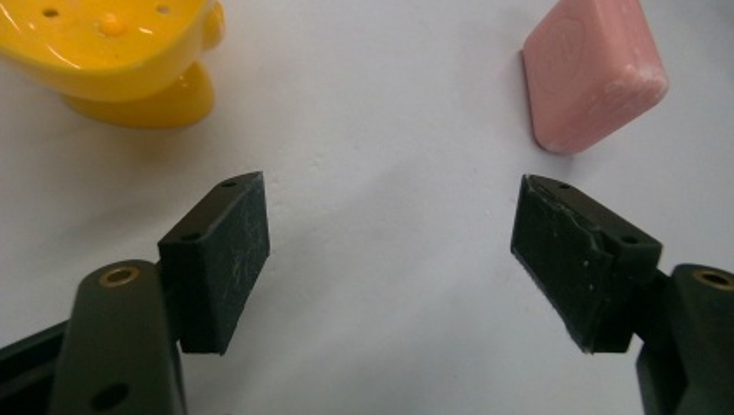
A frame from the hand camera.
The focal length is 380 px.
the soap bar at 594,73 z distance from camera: 6.2 inches.
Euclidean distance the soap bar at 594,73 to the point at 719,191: 5.7 inches.
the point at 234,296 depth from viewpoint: 3.3 inches.
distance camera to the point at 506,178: 6.9 inches.
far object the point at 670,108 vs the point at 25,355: The point at 670,108.
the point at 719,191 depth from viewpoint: 8.9 inches.
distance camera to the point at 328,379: 4.6 inches.
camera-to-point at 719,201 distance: 8.7 inches.
